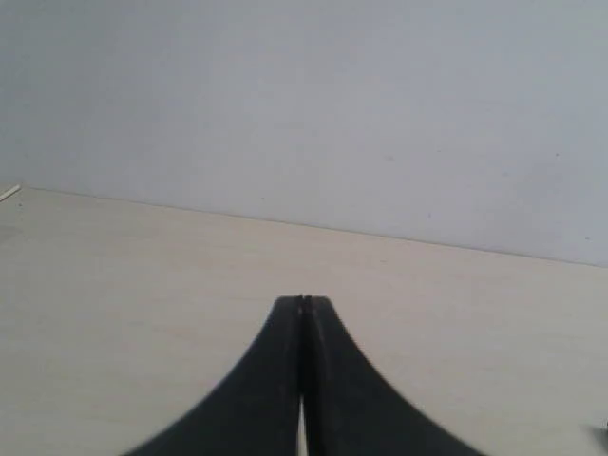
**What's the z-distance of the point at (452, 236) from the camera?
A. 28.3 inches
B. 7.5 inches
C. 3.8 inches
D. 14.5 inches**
A. 28.3 inches

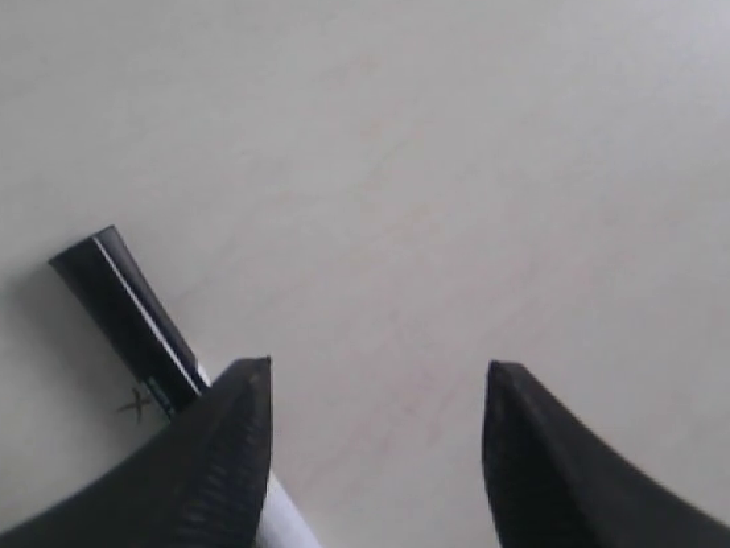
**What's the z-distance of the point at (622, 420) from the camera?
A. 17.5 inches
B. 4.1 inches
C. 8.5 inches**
C. 8.5 inches

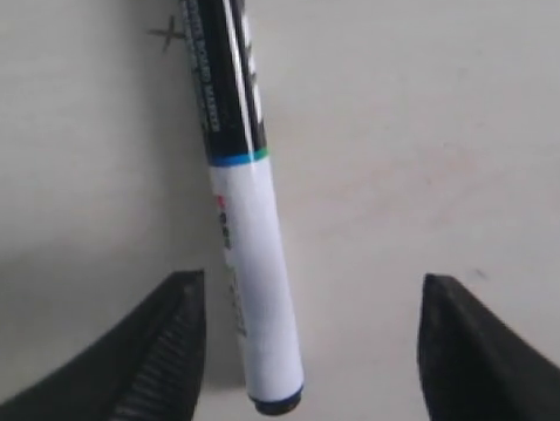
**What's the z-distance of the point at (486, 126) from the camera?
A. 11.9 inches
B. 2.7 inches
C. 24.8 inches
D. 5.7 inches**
D. 5.7 inches

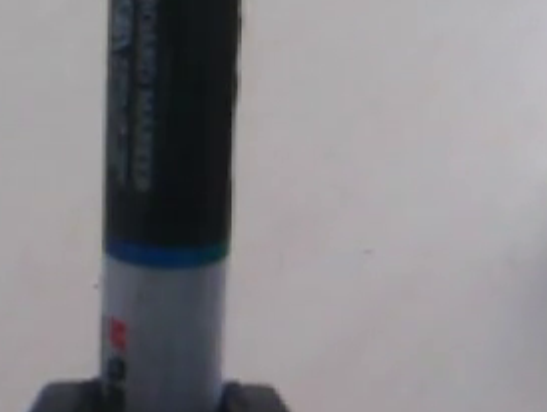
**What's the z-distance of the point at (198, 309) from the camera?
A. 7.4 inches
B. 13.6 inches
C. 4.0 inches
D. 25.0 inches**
C. 4.0 inches

